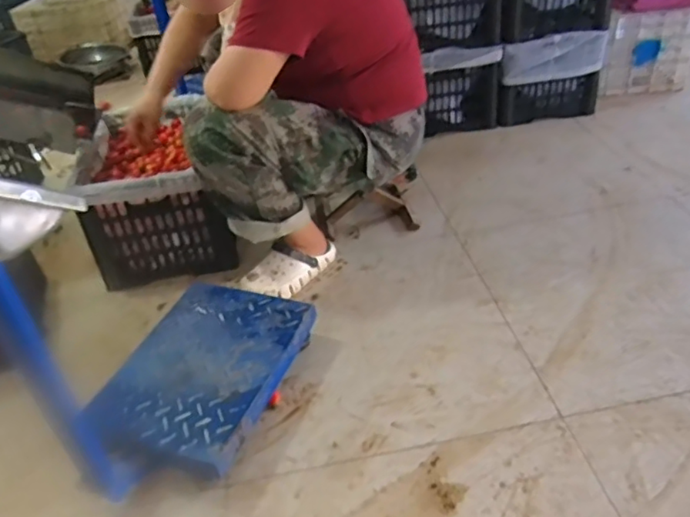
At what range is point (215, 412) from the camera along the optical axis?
0.996m

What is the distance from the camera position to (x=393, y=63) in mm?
1217

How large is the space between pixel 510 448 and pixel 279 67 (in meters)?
0.792

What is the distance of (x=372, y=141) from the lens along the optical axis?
49.40 inches

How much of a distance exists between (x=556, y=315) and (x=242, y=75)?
80.3 centimetres

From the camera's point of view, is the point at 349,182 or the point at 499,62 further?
the point at 499,62

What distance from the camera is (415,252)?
143.7cm

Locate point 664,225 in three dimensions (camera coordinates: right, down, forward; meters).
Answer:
(0.797, -0.084, 1.460)

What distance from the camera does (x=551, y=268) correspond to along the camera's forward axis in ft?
4.378

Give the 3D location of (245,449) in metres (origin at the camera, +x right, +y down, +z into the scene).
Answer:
(-0.178, 0.342, 1.046)

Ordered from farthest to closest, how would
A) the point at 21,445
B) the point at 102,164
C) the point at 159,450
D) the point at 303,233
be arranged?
the point at 102,164
the point at 303,233
the point at 21,445
the point at 159,450

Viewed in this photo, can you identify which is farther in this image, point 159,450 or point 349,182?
point 349,182

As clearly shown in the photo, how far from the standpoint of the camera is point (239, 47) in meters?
1.053

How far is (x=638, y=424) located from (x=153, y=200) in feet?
3.540

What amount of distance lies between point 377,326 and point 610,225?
679mm

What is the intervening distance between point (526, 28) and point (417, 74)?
0.723 meters

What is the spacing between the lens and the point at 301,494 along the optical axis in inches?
37.75

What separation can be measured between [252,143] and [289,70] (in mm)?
159

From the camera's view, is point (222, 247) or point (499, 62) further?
point (499, 62)

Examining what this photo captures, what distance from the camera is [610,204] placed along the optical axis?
162.9 centimetres

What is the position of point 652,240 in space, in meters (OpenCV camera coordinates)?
(0.736, -0.043, 1.400)

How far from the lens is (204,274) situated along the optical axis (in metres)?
1.469

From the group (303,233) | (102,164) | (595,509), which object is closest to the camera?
(595,509)
